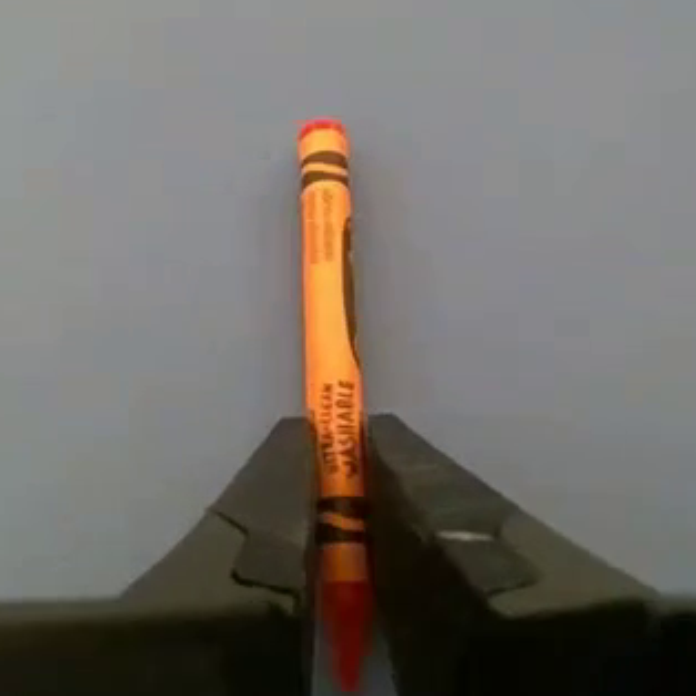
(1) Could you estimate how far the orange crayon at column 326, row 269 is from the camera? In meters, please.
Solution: 0.112m
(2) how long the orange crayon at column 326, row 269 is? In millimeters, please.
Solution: 88mm
